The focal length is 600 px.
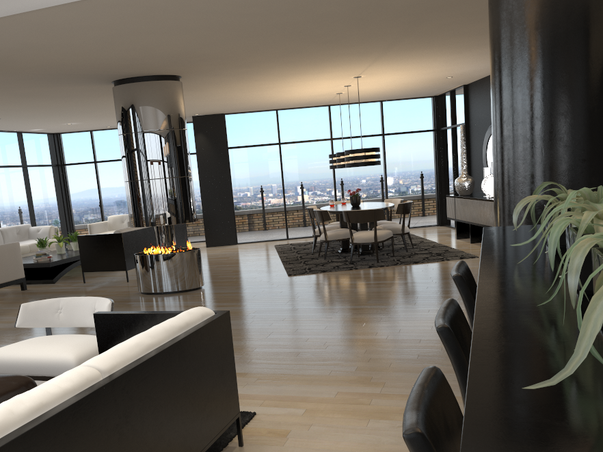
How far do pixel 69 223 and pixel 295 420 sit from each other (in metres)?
11.6

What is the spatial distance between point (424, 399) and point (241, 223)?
11.8m

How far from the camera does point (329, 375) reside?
13.7ft

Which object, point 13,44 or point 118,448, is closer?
point 118,448

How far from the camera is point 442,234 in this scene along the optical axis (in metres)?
11.8

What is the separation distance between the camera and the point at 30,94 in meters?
8.10

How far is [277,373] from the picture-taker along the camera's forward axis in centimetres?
429

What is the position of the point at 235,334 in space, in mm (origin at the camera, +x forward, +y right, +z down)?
(5494, -609, 996)

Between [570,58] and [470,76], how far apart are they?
269 inches

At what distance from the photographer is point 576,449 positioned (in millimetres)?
711

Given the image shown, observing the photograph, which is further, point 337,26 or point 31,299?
point 31,299

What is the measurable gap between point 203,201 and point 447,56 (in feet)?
20.6

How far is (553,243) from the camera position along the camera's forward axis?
4.75 ft

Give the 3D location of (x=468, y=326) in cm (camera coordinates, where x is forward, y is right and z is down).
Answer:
(202, 56, 34)

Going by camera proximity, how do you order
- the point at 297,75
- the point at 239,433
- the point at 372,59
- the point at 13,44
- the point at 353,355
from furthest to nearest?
the point at 297,75
the point at 372,59
the point at 13,44
the point at 353,355
the point at 239,433

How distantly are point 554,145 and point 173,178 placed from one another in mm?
4981

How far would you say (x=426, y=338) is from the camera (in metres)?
4.88

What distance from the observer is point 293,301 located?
6724 millimetres

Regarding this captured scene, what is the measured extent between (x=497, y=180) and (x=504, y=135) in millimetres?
293

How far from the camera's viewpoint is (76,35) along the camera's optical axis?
5.27 m

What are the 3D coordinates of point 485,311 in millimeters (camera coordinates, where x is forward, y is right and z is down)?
(1396, 423, 198)

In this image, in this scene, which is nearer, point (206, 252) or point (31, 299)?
point (31, 299)

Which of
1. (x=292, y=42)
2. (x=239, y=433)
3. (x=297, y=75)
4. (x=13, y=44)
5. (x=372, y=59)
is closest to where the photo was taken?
(x=239, y=433)
